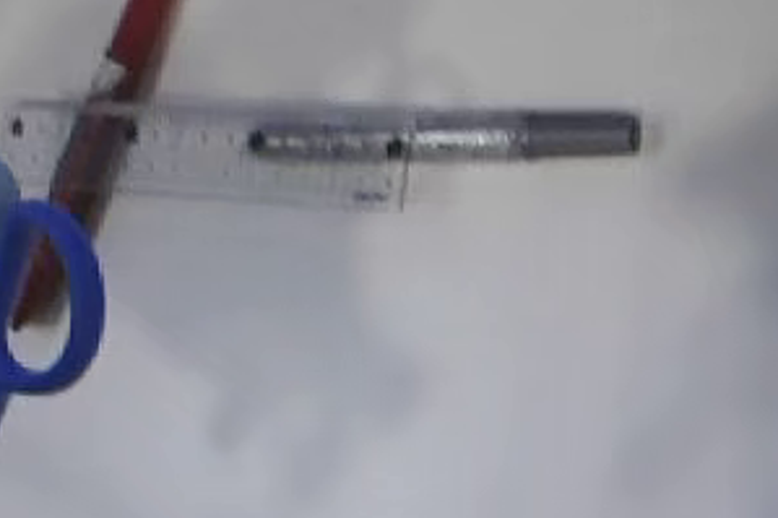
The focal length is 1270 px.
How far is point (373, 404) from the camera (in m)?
0.39
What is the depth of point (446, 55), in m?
0.39
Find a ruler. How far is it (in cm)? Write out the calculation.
Position in the image: (193, 147)
Edges: (202, 198), (207, 102)
Apparent size = sqrt((207 - 202)^2 + (198 - 102)^2) = 96 px
Real size ≈ 3.2 cm
Distance = focal length * real size / apparent size = 1270 * 3.2 / 96 = 42.3 cm
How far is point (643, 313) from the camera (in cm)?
35.9
